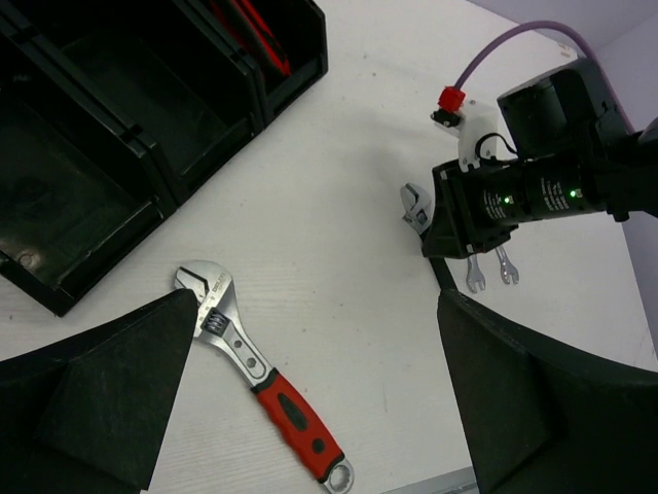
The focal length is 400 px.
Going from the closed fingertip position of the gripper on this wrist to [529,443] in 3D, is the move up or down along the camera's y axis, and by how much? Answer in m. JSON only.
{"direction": "down", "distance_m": 0.023}

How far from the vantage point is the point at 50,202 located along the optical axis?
316mm

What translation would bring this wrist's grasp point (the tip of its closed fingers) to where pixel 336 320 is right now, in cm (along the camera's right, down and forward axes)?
(1.1, 5.3, 26.3)

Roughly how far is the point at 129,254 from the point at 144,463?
10.36 inches

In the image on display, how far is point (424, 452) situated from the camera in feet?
1.393

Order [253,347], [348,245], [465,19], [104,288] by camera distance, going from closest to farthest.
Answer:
[104,288] < [253,347] < [348,245] < [465,19]

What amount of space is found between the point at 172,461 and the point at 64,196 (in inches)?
9.05

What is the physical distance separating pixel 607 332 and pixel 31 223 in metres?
0.755

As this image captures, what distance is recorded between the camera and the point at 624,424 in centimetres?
5.5

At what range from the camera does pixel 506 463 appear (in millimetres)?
92

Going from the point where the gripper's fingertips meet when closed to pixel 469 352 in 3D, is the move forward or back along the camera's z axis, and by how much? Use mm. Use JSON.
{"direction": "back", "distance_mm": 33}

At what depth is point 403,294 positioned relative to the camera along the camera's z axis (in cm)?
45.9

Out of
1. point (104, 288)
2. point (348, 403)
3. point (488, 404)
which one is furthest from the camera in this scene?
point (348, 403)

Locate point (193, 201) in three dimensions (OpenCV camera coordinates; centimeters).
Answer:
(-12.8, -4.8, 37.2)

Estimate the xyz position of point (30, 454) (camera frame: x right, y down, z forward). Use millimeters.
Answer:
(-52, 35, 68)

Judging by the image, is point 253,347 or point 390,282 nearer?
point 253,347

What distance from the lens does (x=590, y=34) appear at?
0.792 metres

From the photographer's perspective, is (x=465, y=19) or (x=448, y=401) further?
(x=465, y=19)

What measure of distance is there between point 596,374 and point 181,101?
0.401 m

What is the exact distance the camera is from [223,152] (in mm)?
359

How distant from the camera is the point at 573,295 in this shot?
1.994 ft

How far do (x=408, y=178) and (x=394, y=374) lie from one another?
0.778 feet

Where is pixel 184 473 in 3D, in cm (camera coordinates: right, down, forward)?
(-11.8, 17.7, 31.8)

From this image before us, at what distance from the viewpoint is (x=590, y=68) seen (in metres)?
0.287

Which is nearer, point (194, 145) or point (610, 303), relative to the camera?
point (194, 145)

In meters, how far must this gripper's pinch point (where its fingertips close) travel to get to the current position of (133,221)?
0.220

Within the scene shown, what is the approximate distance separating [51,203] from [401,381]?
14.40 inches
